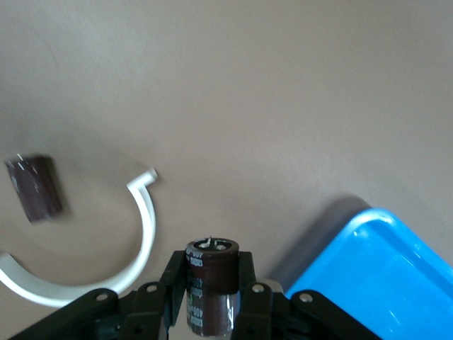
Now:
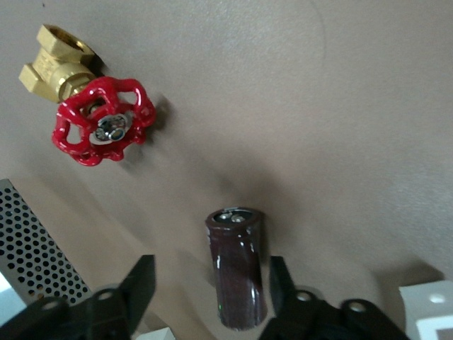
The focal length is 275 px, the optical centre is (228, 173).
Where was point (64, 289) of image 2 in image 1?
out of view
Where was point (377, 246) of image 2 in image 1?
[114, 159]
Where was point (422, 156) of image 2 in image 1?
[118, 107]
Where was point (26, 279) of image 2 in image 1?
out of view
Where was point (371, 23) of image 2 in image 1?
[72, 45]
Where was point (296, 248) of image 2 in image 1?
[72, 172]
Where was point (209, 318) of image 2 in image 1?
[33, 235]
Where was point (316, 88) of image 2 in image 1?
[55, 80]
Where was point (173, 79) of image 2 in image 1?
out of view
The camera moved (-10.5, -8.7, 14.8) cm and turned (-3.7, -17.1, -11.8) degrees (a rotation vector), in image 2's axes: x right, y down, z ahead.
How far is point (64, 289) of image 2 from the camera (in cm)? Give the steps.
Match in image 1: out of view, so can't triangulate
Depth by eye ≈ 19.1 cm
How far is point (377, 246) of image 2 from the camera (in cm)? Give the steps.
Match in image 1: (114, 159)
Lens distortion: small
Corrected for the turn = (114, 159) rotated by (3.7, 17.1, 11.8) degrees = (208, 129)
Shift in x = 208 - 377 = -169 px
Pixels from centre = 208 - 228 = -20 px
Depth = (focal length × move right - pixels from centre × move ahead) / shift = (275 × (-10.5) - (-20) × 14.8) / (-169) = (-2887.5 - (-296)) / (-169) = -2591.5 / (-169) = 15.3 cm
